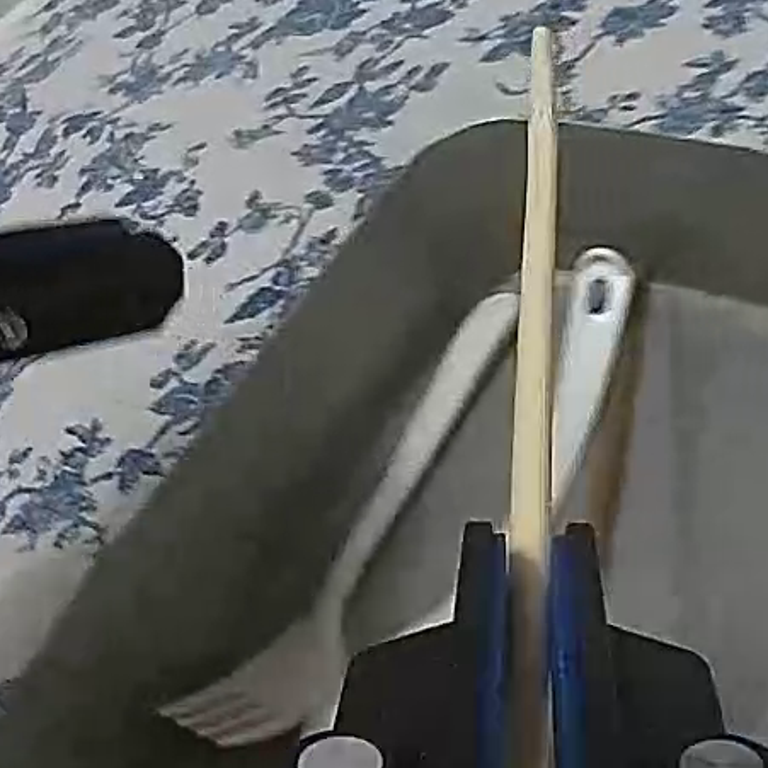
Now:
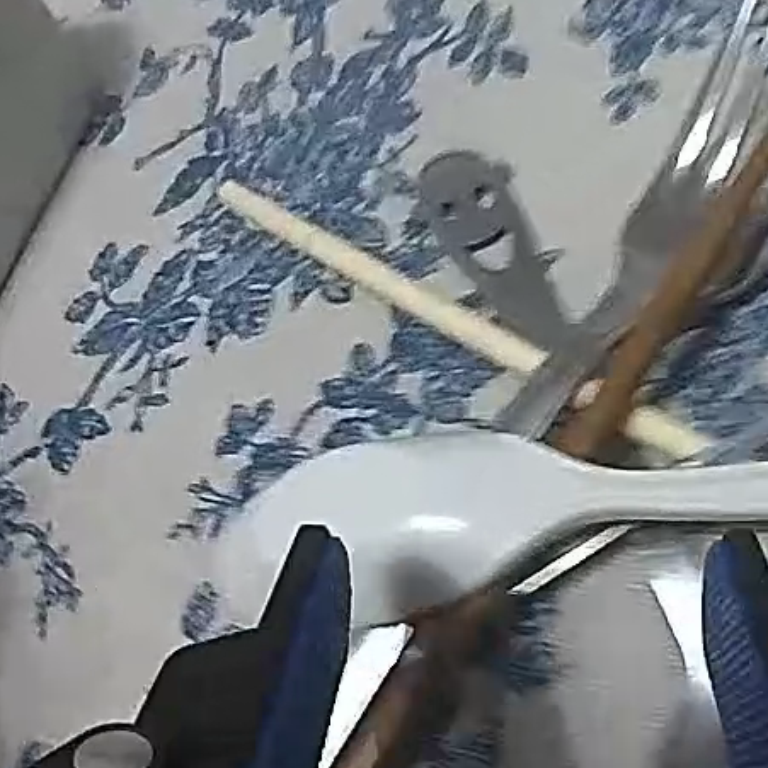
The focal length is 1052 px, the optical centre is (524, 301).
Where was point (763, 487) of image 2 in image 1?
out of view
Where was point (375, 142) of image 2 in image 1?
out of view
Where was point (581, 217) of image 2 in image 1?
out of view
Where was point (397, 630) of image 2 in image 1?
out of view
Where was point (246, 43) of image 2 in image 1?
out of view
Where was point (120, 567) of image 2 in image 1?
out of view
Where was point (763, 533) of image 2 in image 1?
out of view
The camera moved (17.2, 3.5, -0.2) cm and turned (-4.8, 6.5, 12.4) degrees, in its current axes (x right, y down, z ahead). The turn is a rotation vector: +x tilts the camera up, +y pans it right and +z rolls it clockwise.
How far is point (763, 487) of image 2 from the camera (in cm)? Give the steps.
Same point in image 1: out of view, so can't triangulate
Estimated depth ≈ 14.1 cm
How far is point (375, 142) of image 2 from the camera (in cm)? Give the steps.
Same point in image 1: out of view, so can't triangulate
Estimated depth ≈ 21.8 cm
